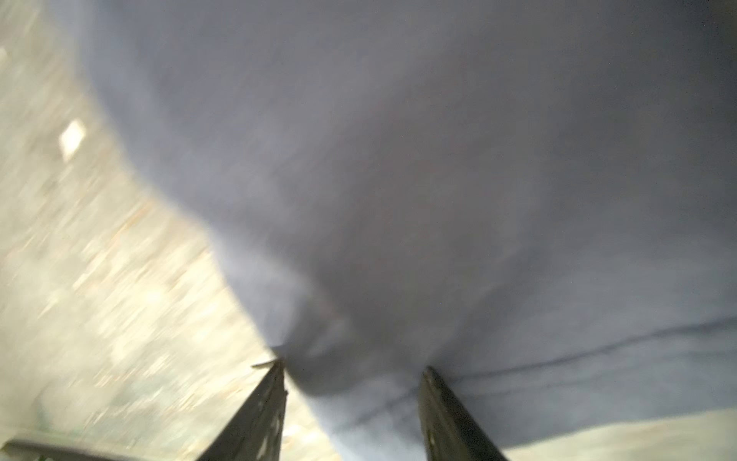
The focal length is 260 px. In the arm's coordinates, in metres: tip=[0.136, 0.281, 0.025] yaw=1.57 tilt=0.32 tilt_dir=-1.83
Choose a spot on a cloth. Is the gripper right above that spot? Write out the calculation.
Cloth: pixel (454, 176)
Going straight down, the gripper lands at: (360, 348)
Gap right in the image ≈ 0.026 m
Gap up in the image ≈ 0.068 m
Image right, in the arm's axes = (cos(yaw), sin(yaw)) = (cos(1.57), sin(1.57)) = (0.001, 1.000)
Image up, in the arm's axes = (-sin(yaw), cos(yaw)) = (-1.000, 0.001)
Move = gap right * image right + gap up * image up = 0.026 * (0.001, 1.000) + 0.068 * (-1.000, 0.001) = (-0.068, 0.026) m
Goal = tip + move = (0.136, 0.281) + (-0.068, 0.026) = (0.068, 0.307) m
Length of the move = sqrt((-0.068)^2 + 0.026^2) = 0.073 m
Lined up (within 0.02 m)? 0.073 >= 0.02, so no
